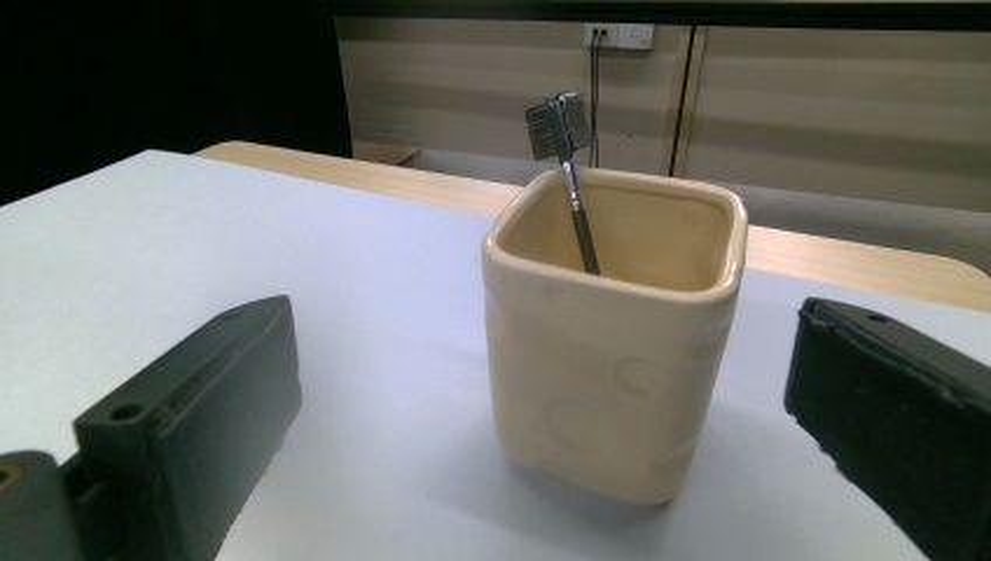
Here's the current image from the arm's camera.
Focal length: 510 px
- Depth estimate for the cup @ x=615, y=340, please. No need to be exact.
- 156 mm.
- Determine the physical width of the cup @ x=615, y=340. No need to be exact.
- Approximately 78 mm.
- How far would I have to move to get from the small metal-handled comb brush @ x=564, y=164 to the cup @ x=615, y=340 in a straight line? No need to be exact.
- I'd say 88 mm.
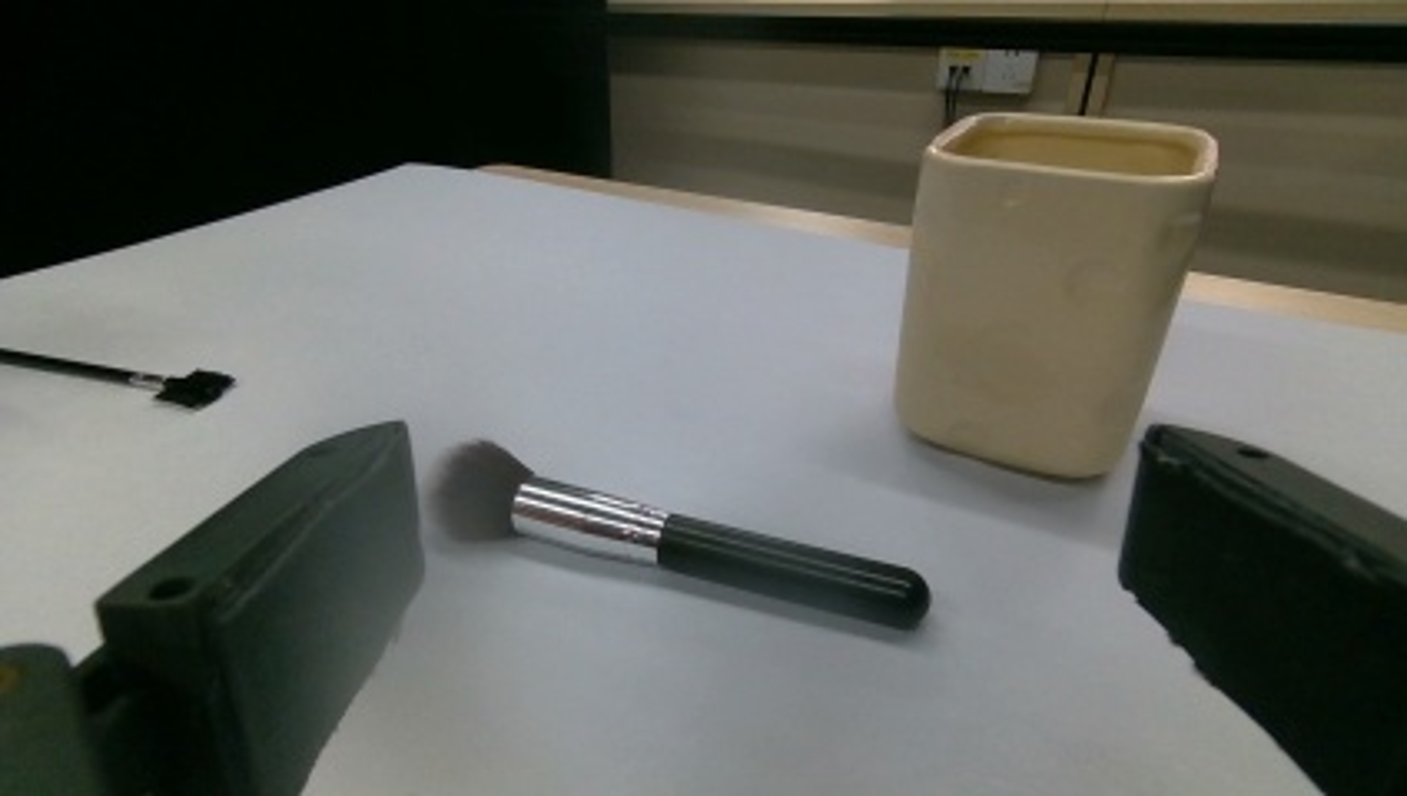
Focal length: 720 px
- Depth estimate for the fluffy brush @ x=695, y=545, please. No need to be exact.
- 216 mm.
- How far would I have to move to get from the cup @ x=1056, y=290 to the fluffy brush @ x=695, y=545 in a straight line? No need to be exact.
- I'd say 134 mm.
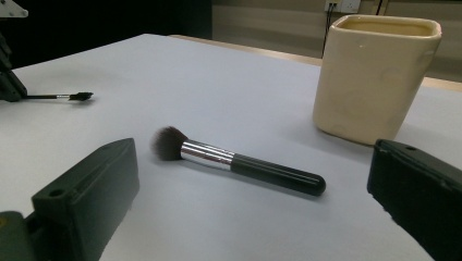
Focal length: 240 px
- Depth estimate for the small brush @ x=60, y=97, please. No need to be exact.
- 345 mm.
- How far would I have to move to get from the small brush @ x=60, y=97 to the cup @ x=376, y=76 in a straight line? No need to be exact.
- I'd say 400 mm.
